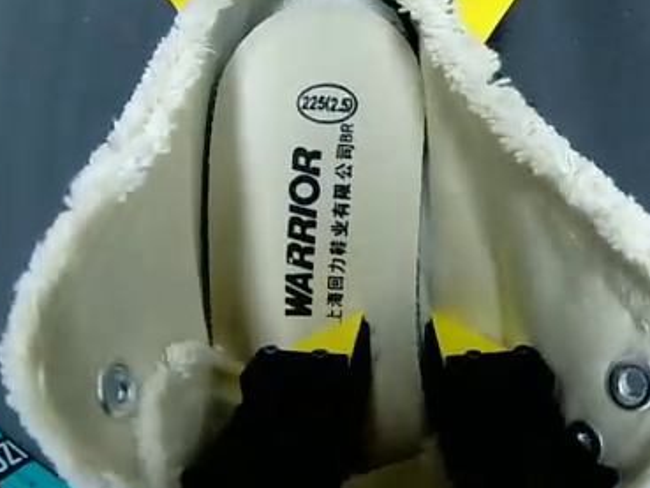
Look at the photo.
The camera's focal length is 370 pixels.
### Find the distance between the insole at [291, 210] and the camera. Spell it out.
Ten centimetres.

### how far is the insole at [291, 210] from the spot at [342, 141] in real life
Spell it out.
Two centimetres.

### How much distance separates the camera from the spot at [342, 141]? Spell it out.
Ten centimetres.

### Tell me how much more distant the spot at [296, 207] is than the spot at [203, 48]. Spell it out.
Two centimetres.

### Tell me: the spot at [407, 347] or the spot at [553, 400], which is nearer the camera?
The spot at [553, 400].

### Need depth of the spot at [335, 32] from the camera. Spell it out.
Nine centimetres.

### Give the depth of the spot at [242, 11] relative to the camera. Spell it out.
Nine centimetres.

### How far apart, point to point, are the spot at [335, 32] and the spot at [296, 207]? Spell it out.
Five centimetres.

